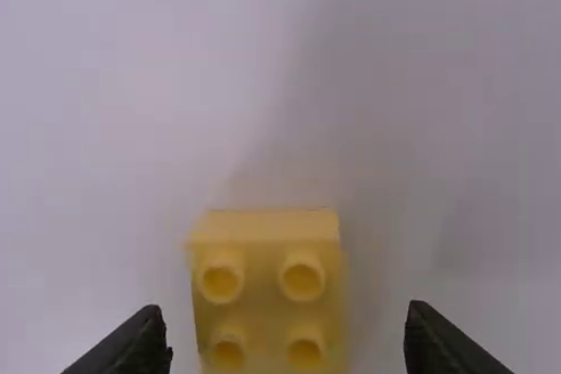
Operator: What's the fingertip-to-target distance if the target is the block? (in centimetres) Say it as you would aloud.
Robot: two centimetres
